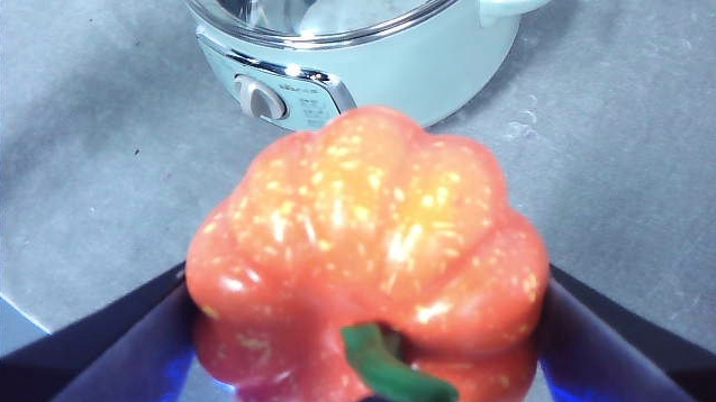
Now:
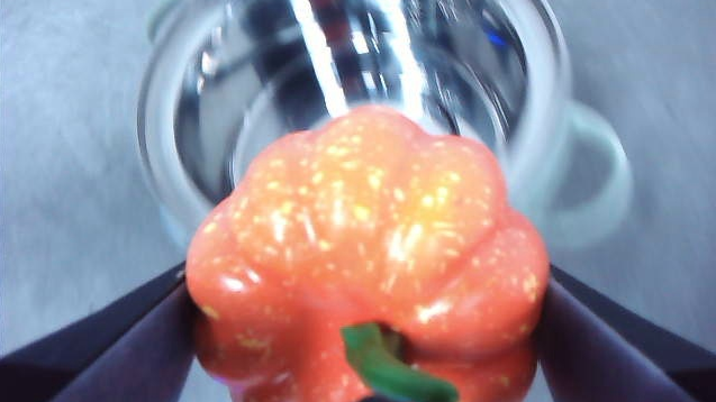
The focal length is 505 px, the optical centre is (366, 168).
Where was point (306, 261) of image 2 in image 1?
moved
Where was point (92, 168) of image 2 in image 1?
[123, 46]
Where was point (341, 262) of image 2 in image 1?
moved
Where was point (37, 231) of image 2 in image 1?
[81, 99]
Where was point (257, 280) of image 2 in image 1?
moved
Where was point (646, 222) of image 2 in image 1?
[609, 45]
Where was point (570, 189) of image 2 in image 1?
[544, 25]
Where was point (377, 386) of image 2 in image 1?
on the gripper
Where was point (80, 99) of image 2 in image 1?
out of view
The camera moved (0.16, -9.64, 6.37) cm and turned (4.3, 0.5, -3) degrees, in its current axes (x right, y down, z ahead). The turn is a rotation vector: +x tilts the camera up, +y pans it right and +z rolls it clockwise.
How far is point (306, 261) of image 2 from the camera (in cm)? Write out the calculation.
Same point in image 1: it moved, so can't triangulate
Depth by eye ≈ 8.8 cm
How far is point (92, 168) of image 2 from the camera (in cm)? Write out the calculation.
Same point in image 1: (123, 46)
Lens distortion: small
Corrected for the turn = (123, 46) rotated by (-4.3, -0.5, 3) degrees = (127, 73)
Shift in y = 73 − 168 = -95 px
Pixels from centre = 73 − 168 = -95 px
Depth = (focal length × move down − pixels from centre × move ahead) / shift = (505 × (-9.64) − (-95) × 6.37) / (-95) = (-4868.2 − (-605.15)) / (-95) = -4263.05 / (-95) = 44.9 cm
